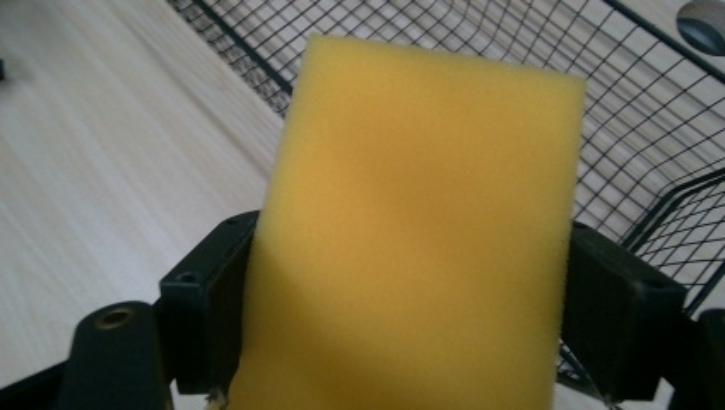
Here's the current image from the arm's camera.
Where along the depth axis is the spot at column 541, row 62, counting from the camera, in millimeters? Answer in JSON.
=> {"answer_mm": 255}
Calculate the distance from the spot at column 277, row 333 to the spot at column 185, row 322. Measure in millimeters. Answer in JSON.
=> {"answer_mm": 20}
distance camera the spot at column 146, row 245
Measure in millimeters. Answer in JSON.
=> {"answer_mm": 228}
